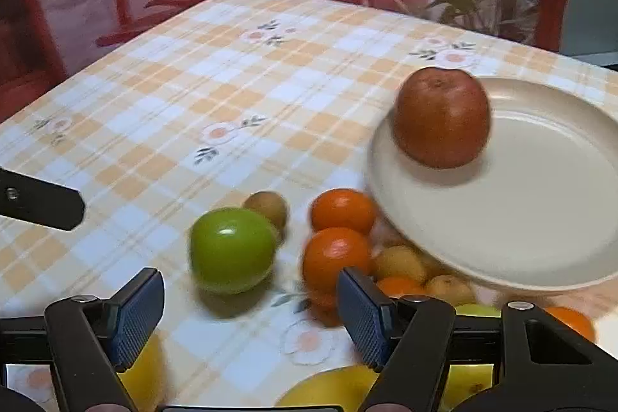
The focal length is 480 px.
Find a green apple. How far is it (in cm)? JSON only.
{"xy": [233, 250], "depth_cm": 23.2}
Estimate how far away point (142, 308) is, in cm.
11.2
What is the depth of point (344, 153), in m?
0.333
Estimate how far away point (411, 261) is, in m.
0.223
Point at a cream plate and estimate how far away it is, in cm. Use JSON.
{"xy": [560, 229], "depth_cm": 23.7}
